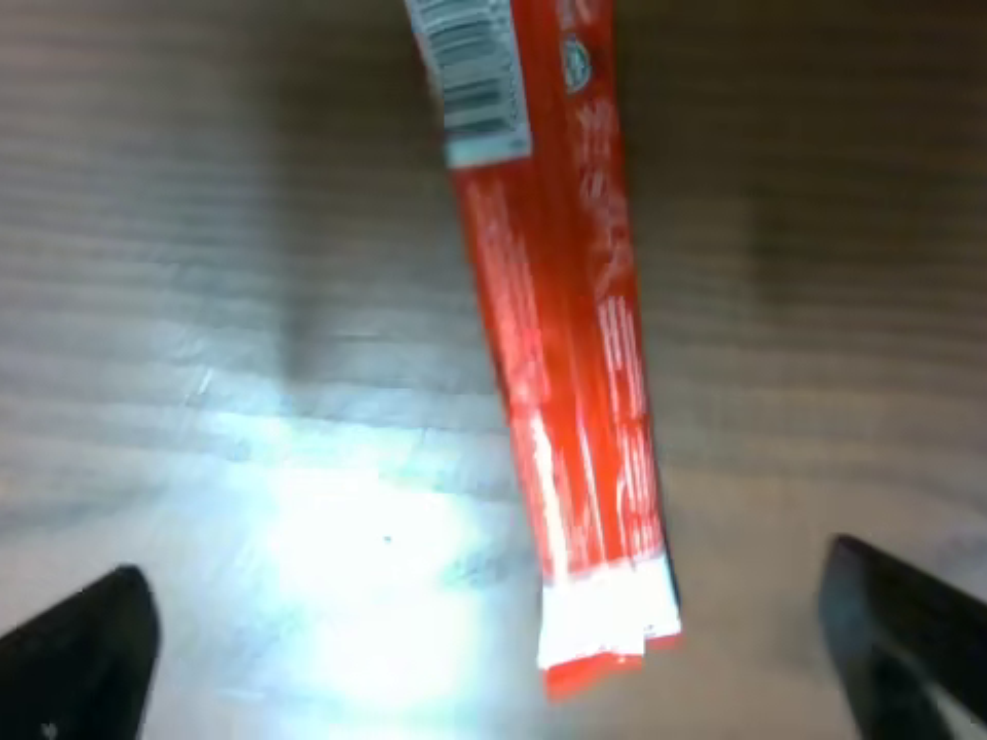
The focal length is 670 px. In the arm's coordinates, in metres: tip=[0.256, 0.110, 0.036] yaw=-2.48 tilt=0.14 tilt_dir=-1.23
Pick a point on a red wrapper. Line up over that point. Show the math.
Red wrapper: at (515, 52)
Going straight down, the gripper lands at: (461, 463)
Offset right in the picture ~ 0.009 m
Offset up in the picture ~ 0.079 m
Picture right, in the arm's axes = (cos(yaw), sin(yaw)) = (cos(-2.48), sin(-2.48)) = (-0.789, -0.614)
Picture up, in the arm's axes = (-sin(yaw), cos(yaw)) = (0.614, -0.789)
Move = offset right * picture right + offset up * picture up = 0.009 * (-0.789, -0.614) + 0.079 * (0.614, -0.789) = (0.041, -0.068) m
Target = tip + move = (0.256, 0.110) + (0.041, -0.068) = (0.297, 0.042) m
Distance to move = sqrt(0.041**2 + (-0.068)**2) = 0.079 m
Lined up before moving (within 0.02 m)? 0.079 >= 0.02, so no
